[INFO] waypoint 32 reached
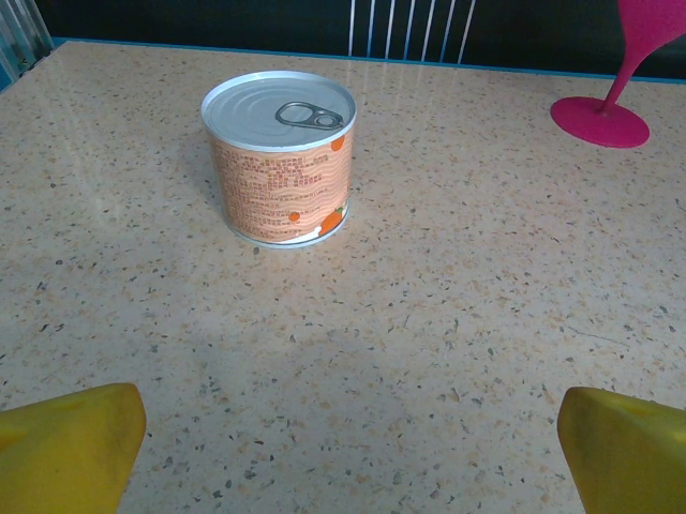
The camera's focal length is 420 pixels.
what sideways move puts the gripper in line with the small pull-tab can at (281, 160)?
To be in line with the small pull-tab can at (281, 160), the fingertips should slide 3.1 cm to the left.

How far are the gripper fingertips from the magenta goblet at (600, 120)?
The Euclidean distance from the gripper fingertips to the magenta goblet at (600, 120) is 34.5 cm.

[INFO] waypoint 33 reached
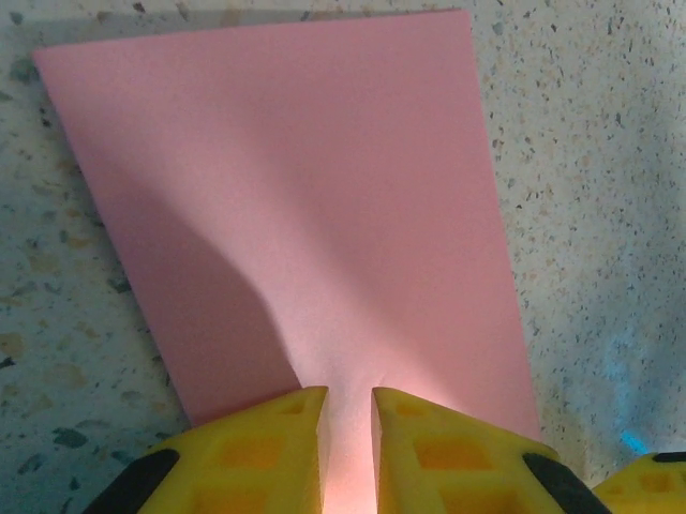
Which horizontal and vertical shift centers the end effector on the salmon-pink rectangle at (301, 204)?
The gripper is lined up with the salmon-pink rectangle at (301, 204) once it moves 1.0 cm to the left and 4.2 cm up.

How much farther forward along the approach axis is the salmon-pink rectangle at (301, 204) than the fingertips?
For the fingertips to be even with the salmon-pink rectangle at (301, 204), the arm must advance 1.6 cm.

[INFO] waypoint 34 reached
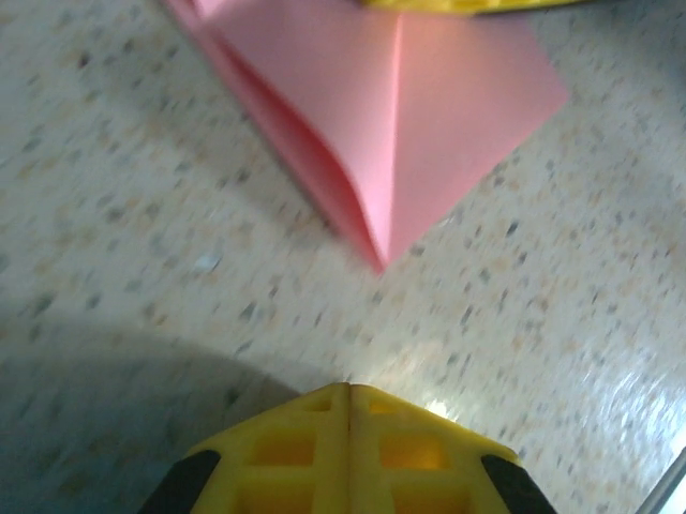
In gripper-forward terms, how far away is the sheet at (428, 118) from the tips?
Projected onto the approach axis, the distance from the fingertips to the sheet at (428, 118) comes to 5.3 cm.

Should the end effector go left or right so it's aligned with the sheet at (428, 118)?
Measured against the claw, the sheet at (428, 118) lies right.

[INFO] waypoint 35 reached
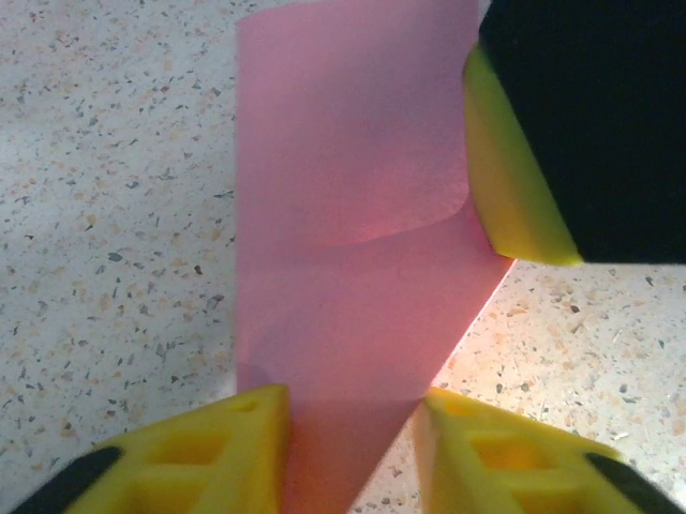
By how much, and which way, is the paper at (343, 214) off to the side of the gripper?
With respect to the gripper tips, the lateral displacement of the paper at (343, 214) is 0.2 cm to the left.

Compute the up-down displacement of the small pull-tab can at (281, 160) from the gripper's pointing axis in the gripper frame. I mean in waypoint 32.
In the gripper frame, the small pull-tab can at (281, 160)'s up/down displacement from the approach line is 2.6 cm up.

